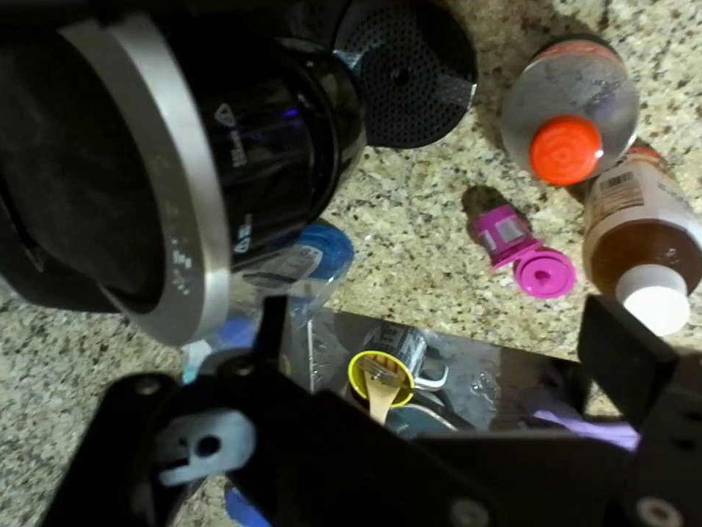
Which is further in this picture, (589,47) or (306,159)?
(589,47)

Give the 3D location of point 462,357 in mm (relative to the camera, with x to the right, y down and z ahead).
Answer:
(160, 135, 776)

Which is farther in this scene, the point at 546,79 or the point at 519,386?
the point at 519,386

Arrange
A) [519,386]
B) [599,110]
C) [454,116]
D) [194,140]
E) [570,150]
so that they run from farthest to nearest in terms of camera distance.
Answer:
[519,386] → [454,116] → [599,110] → [570,150] → [194,140]

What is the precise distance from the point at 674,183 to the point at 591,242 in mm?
107

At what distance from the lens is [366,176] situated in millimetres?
537

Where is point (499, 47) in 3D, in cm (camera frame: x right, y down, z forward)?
(12.2, -17.7, 44.3)

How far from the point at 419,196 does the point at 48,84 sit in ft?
1.230

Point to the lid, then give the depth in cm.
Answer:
[79,167], 20.3 cm

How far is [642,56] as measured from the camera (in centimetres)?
41.0

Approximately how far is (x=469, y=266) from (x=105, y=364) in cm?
43.0

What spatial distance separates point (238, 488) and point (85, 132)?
14.3cm

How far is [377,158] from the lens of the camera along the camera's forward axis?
524 millimetres

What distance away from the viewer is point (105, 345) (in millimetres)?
617

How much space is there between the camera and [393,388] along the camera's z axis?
0.744 m

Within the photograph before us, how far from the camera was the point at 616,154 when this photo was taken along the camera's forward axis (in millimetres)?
291

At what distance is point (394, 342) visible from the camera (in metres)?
0.751

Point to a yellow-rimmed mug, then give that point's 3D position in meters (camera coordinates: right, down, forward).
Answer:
(397, 359), at (0.062, 0.128, 0.720)

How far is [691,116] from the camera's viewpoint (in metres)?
0.415
